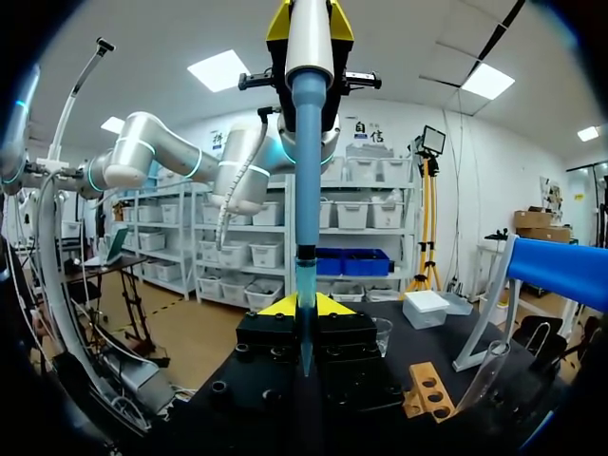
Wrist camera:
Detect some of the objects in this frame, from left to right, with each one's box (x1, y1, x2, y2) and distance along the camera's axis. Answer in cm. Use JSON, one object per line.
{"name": "white plastic bin", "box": [138, 206, 162, 222], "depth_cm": 218.1}
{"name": "white plastic bin", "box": [139, 233, 165, 251], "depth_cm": 221.2}
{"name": "white plastic bin", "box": [199, 240, 218, 263], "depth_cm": 203.8}
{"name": "white plastic bin", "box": [218, 241, 251, 269], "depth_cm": 184.2}
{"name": "white plastic bin", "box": [220, 275, 255, 307], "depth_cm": 190.0}
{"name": "white plastic bin", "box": [244, 278, 283, 312], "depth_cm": 192.8}
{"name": "white plastic bin", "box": [250, 241, 283, 268], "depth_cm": 192.1}
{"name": "white plastic bin", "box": [253, 201, 283, 226], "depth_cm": 192.4}
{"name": "blue plastic bin", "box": [316, 248, 343, 276], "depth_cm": 176.3}
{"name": "white plastic bin", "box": [319, 200, 333, 228], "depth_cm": 173.0}
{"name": "white plastic bin", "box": [321, 157, 344, 181], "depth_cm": 177.5}
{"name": "white plastic bin", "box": [332, 281, 365, 302], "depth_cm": 204.3}
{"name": "white plastic bin", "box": [335, 201, 370, 229], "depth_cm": 167.7}
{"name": "blue plastic bin", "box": [343, 249, 390, 276], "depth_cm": 169.2}
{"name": "white plastic bin", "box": [347, 158, 377, 182], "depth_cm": 176.9}
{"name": "white plastic bin", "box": [372, 201, 404, 229], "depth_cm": 165.0}
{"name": "white plastic bin", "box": [379, 158, 409, 184], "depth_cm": 169.7}

